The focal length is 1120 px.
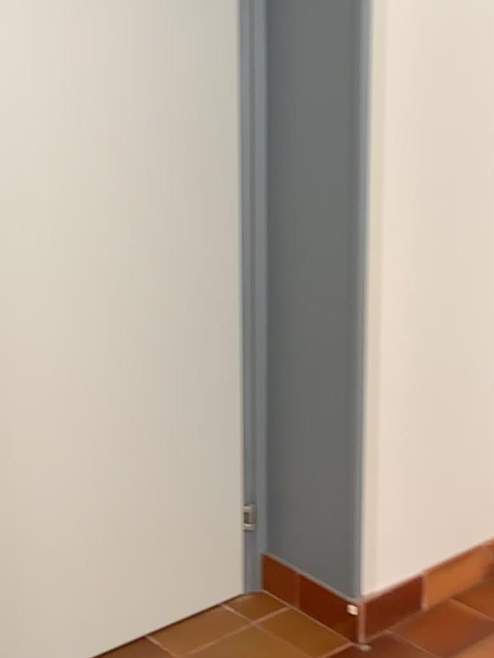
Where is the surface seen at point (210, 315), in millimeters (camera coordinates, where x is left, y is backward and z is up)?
(97, -3086, 39)

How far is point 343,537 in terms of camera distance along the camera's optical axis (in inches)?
121

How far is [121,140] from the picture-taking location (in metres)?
2.79

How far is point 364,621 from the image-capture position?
312 cm

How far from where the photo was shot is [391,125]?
9.24ft

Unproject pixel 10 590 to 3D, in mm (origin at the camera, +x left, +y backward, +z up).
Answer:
(575, -2852, -636)

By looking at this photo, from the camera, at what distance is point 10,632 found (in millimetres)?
2876

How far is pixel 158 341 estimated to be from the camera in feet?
9.82

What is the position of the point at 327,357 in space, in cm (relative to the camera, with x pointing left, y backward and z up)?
(-21, -298, -8)

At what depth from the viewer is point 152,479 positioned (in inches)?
121

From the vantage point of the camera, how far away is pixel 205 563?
3.26 metres

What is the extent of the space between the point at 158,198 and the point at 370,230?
21.7 inches

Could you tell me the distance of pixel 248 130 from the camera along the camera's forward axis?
2981 mm
